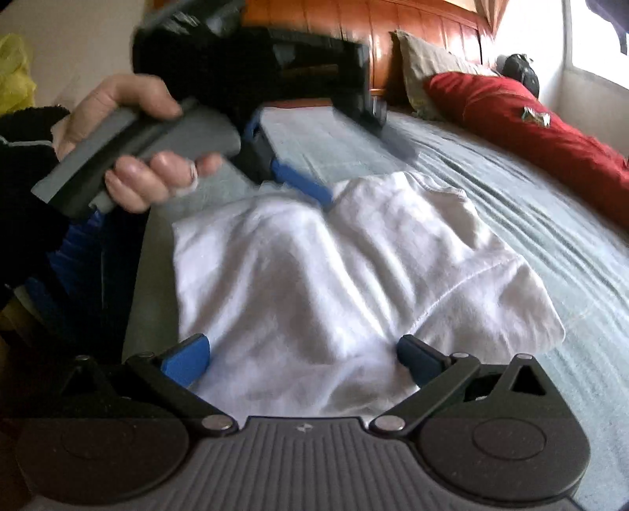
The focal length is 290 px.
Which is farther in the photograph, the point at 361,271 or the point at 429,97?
the point at 429,97

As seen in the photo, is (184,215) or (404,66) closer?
(184,215)

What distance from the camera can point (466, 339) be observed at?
145mm

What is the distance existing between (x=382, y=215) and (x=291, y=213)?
3.03 inches

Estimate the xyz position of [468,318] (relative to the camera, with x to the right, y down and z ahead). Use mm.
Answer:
(95, 29, 152)

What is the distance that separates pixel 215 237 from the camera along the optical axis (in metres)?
0.232

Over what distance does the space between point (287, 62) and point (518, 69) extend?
1.765 m

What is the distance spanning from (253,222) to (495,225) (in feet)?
0.877

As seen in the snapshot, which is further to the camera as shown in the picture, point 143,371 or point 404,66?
point 404,66

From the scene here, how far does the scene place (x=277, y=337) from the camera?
0.146 meters

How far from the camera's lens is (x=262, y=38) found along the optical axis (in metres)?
0.108

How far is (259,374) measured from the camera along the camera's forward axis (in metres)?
0.129

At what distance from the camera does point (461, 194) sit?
265 millimetres

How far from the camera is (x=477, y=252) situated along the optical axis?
19.6 cm

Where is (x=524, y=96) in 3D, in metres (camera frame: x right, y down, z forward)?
(0.703, -0.556, 0.617)

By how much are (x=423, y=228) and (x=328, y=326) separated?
13.2 centimetres

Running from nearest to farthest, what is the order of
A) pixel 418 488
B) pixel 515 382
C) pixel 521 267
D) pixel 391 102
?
1. pixel 418 488
2. pixel 515 382
3. pixel 521 267
4. pixel 391 102

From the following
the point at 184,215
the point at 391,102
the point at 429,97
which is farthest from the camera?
the point at 391,102

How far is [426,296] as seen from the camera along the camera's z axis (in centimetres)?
16.1

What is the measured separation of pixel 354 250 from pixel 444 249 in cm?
6.9

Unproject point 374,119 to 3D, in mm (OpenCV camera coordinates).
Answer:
(36, -78, 136)

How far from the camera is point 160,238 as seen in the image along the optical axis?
29.2 cm

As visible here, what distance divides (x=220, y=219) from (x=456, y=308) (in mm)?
200
